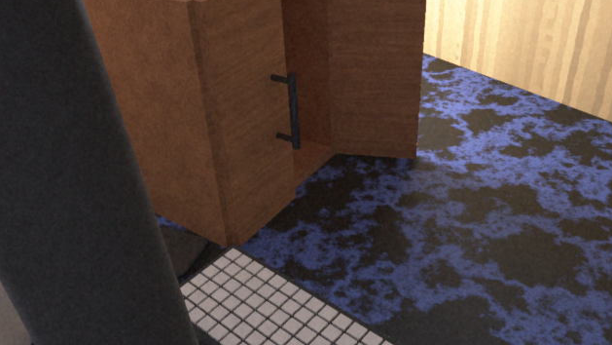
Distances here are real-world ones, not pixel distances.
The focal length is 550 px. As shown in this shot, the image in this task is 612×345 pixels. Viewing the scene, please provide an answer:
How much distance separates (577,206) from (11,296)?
725 millimetres

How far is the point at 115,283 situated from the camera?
243mm

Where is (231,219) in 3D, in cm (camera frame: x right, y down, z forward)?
(-9.8, 6.1, 70.8)

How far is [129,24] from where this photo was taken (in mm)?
613

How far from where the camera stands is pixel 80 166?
0.215 m

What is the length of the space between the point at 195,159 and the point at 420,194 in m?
0.335

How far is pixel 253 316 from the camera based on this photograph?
2.008ft

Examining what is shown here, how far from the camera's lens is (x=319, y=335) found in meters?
0.588

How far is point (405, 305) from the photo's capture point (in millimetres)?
640

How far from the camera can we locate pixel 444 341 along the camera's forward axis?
59.8 cm

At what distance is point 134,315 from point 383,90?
630 millimetres

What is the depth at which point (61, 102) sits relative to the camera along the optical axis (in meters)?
0.202

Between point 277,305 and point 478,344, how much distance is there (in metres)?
0.214

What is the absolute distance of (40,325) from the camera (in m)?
0.244

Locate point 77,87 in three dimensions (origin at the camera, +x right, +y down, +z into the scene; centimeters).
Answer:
(-8.9, -3.3, 20.7)

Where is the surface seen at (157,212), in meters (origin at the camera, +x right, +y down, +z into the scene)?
(-0.220, 0.059, 0.797)
